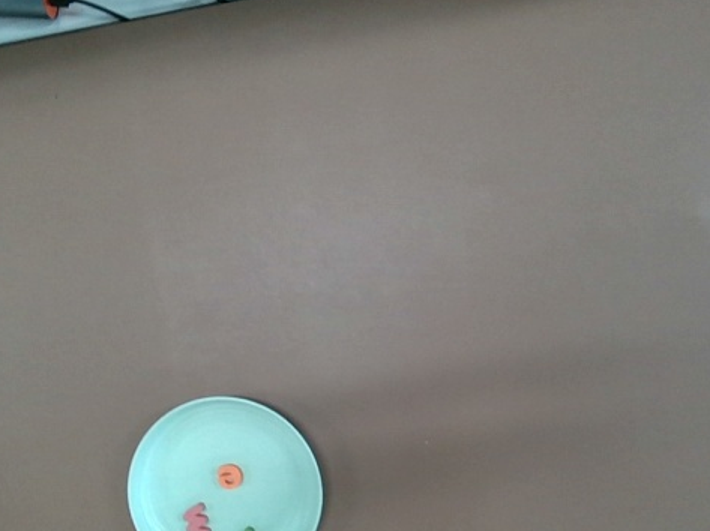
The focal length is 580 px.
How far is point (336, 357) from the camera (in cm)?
59.2
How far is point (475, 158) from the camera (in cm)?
57.1
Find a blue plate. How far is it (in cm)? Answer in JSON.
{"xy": [224, 489], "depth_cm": 60.7}
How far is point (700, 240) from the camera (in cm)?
55.8
